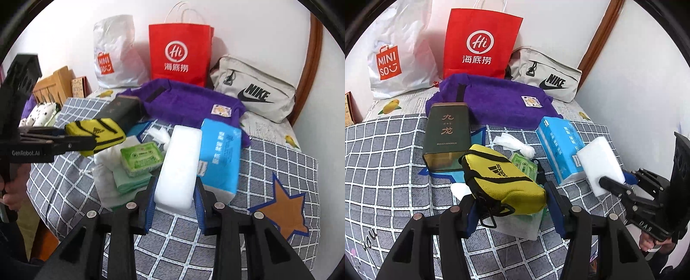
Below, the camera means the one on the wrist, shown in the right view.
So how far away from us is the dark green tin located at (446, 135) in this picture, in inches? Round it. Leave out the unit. 7
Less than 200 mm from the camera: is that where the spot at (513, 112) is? nope
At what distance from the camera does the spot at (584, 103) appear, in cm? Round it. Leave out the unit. 70
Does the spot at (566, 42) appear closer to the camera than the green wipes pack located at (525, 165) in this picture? nope
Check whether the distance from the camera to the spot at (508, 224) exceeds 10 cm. yep
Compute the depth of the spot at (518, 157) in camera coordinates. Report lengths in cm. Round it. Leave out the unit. 25
